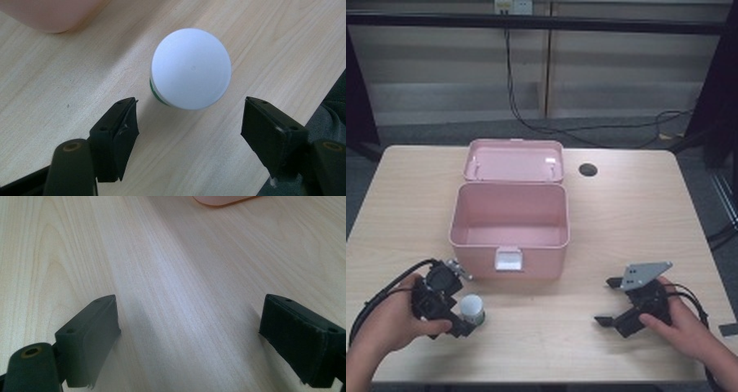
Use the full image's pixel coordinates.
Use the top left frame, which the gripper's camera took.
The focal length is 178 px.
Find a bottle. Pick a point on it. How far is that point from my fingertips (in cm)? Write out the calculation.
Where the fingertips would meet: at (188, 110), depth ~ 11.4 cm
Bottle: at (190, 69), depth ~ 8.5 cm
Forward = object depth - fingertip depth = 8.5 - 11.4 = -2.9 cm
Right of the fingertips ~ -0.1 cm
Down from the fingertips ~ -2.1 cm
Distance = sqrt(forward**2 + right**2 + down**2) = sqrt((-2.9)**2 + (-0.1)**2 + (-2.1)**2) = 3.6 cm
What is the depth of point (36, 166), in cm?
12.3
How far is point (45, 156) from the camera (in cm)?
12.4
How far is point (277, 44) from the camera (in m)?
0.157
